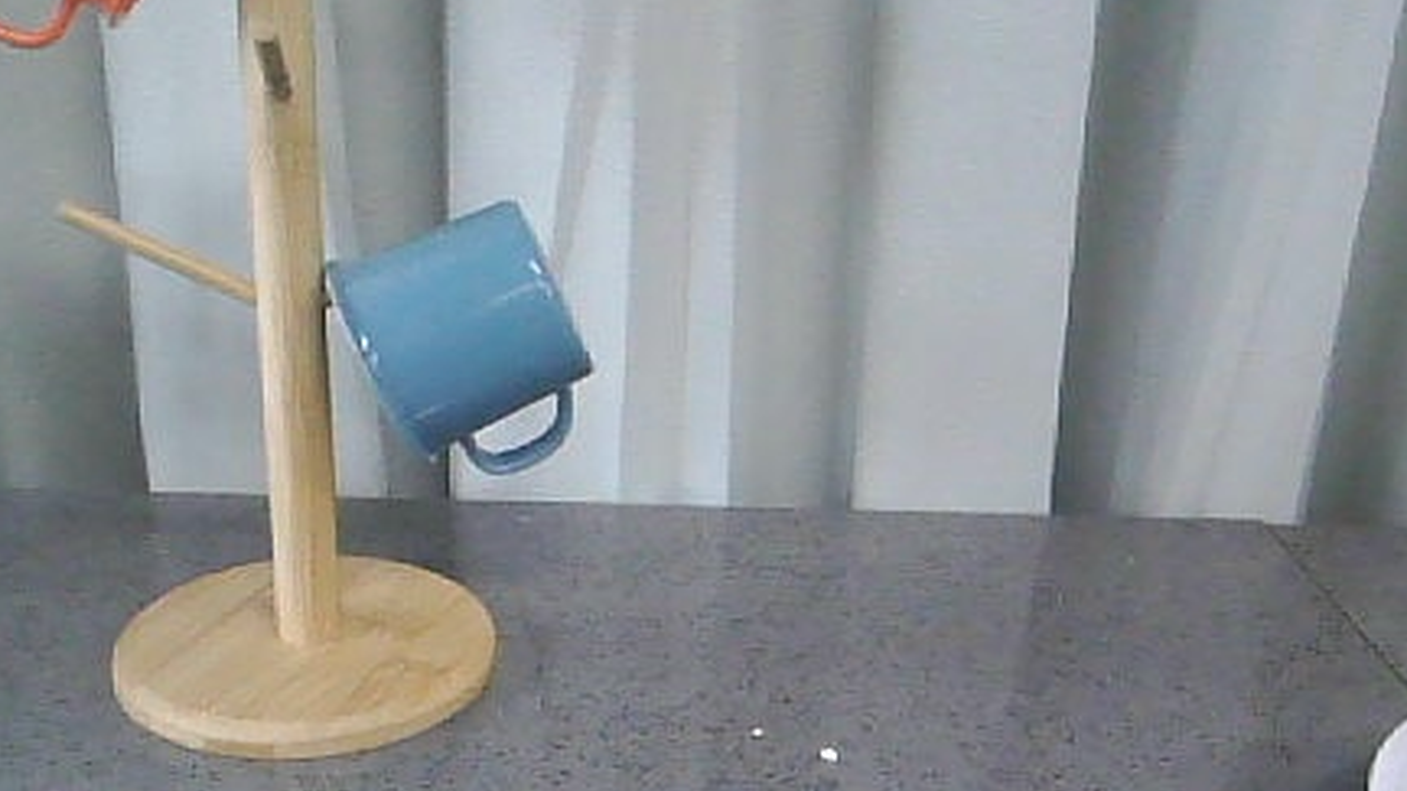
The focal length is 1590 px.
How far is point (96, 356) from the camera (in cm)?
72.1
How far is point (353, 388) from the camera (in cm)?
70.2
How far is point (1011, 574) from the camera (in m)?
0.701
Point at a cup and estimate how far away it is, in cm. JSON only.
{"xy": [457, 317], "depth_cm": 51.6}
